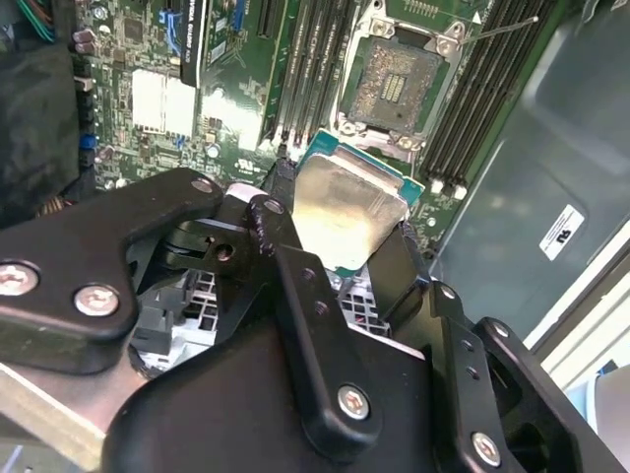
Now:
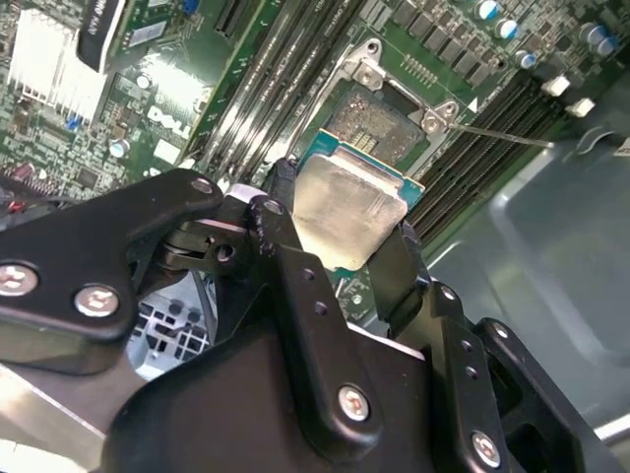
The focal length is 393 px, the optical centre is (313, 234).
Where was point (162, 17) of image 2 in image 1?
[223, 37]
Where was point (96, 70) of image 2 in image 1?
[195, 86]
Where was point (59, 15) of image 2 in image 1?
[153, 67]
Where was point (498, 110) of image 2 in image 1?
[500, 13]
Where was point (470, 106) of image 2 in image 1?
[474, 20]
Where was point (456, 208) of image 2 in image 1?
[492, 112]
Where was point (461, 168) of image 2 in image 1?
[484, 75]
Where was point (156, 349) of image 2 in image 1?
hidden
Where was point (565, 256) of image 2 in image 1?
[590, 110]
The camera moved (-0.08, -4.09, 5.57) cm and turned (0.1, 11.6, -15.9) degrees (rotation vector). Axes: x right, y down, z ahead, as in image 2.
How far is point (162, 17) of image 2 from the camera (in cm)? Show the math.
In image 1: (223, 37)
Lens distortion: small
Without the rotation = (223, 37) rotated by (-0.1, -11.6, 15.9) degrees = (198, -2)
Shift in x = 198 - 162 = 36 px
Pixels from centre = 198 - 313 = -115 px
Depth = (focal length · move right - pixels from centre · move ahead) / shift = (393 · (-0.08) - (-115) · 5.57) / 36 = (-31.44 - (-640.55)) / 36 = 609.11 / 36 = 16.9 cm
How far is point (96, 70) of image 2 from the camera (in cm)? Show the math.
In image 1: (195, 86)
Lens distortion: small
Without the rotation = (195, 86) rotated by (-0.1, -11.6, 15.9) degrees = (153, 36)
Shift in x = 153 - 96 = 57 px
Pixels from centre = 153 - 313 = -160 px
Depth = (focal length · move right - pixels from centre · move ahead) / shift = (393 · (-0.08) - (-160) · 5.57) / 57 = (-31.44 - (-891.2)) / 57 = 859.76 / 57 = 15.1 cm
